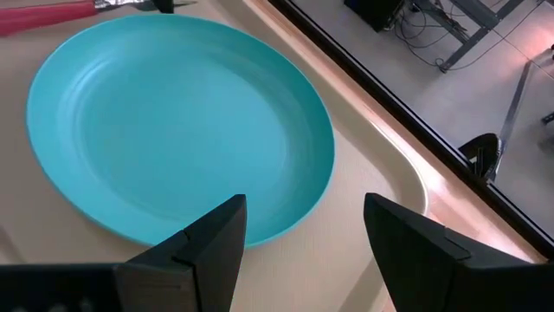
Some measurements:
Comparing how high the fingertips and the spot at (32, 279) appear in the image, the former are higher.
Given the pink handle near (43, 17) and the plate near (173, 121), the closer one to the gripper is the plate.
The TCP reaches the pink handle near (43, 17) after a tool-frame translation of 0.224 m to the left, 0.084 m up and 0.179 m forward.
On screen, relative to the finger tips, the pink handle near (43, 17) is higher.
